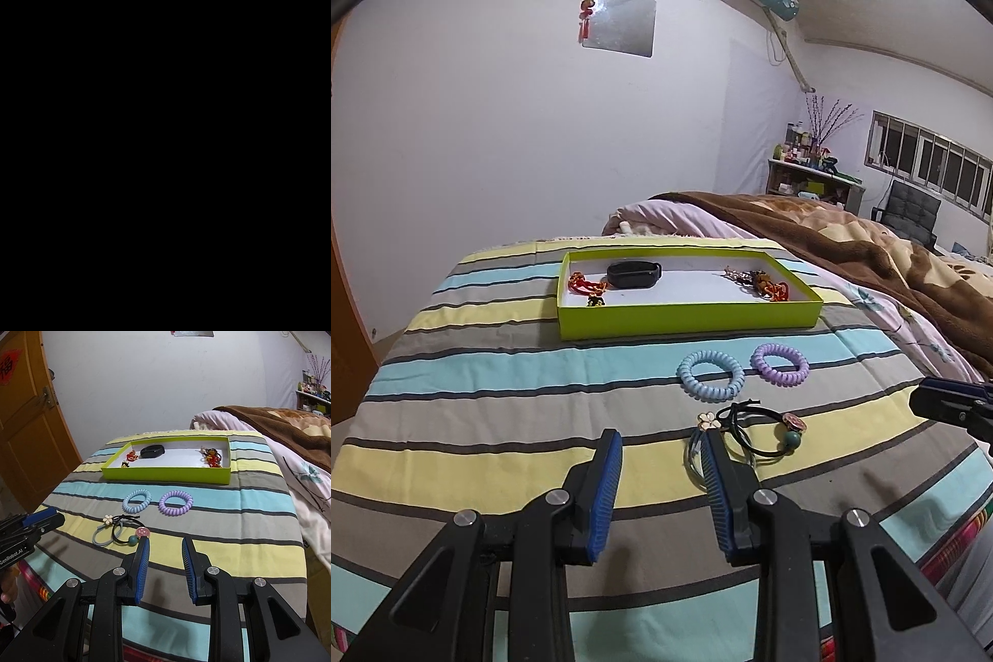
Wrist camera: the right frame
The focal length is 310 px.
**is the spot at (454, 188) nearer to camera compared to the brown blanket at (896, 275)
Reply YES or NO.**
NO

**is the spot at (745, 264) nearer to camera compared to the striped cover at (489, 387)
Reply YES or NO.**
NO

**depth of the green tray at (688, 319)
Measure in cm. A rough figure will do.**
29cm

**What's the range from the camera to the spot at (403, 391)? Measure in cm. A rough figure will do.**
20cm

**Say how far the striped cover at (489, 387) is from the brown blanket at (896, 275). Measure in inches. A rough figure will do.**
35in

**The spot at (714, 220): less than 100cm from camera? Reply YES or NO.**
YES

